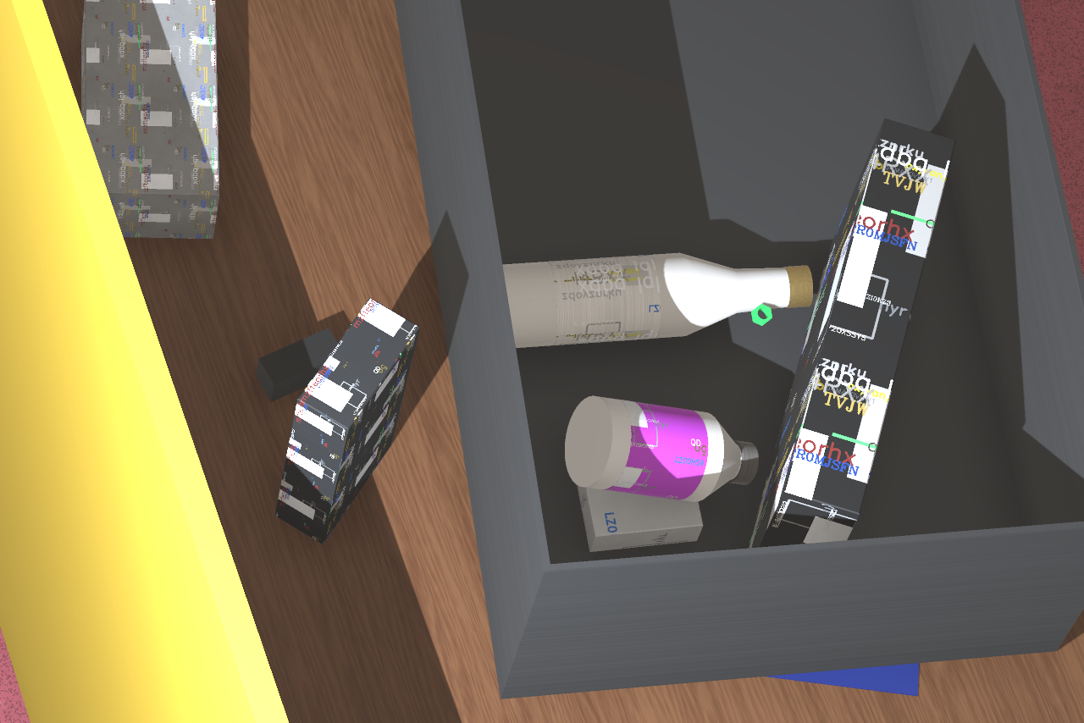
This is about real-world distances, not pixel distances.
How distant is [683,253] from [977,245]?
21.5 centimetres

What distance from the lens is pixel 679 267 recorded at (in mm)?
2947

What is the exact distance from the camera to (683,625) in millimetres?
2772

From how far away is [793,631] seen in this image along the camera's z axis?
2812 mm

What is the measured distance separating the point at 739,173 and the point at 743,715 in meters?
0.429

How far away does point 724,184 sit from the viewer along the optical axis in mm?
3052

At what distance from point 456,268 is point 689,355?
0.644 feet

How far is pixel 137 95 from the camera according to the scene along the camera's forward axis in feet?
9.662

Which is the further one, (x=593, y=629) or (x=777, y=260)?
(x=777, y=260)

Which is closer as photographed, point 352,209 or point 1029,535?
point 1029,535

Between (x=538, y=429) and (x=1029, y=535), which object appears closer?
(x=1029, y=535)

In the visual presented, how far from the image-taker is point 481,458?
9.365ft

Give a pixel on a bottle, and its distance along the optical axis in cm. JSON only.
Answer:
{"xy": [639, 296], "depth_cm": 293.4}

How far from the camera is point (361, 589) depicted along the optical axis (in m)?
2.870

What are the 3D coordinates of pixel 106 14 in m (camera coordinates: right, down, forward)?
(-0.313, -0.249, 2.971)

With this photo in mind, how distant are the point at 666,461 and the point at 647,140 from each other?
1.060ft

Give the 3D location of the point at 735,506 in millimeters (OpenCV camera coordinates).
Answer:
(137, 103, 2934)

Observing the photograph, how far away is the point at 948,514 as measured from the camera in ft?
9.695
